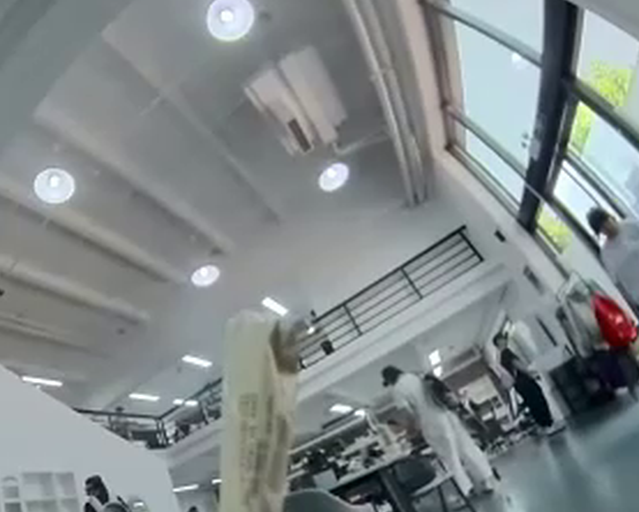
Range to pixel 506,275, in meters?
Approx. 5.782 meters
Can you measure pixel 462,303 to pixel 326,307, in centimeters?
Approx. 259.6 centimeters
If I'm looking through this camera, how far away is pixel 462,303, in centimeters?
Approx. 587.7 centimeters
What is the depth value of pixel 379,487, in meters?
Approx. 1.605 meters
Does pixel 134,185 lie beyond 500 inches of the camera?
No
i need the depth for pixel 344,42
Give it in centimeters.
Approx. 507.8 centimeters
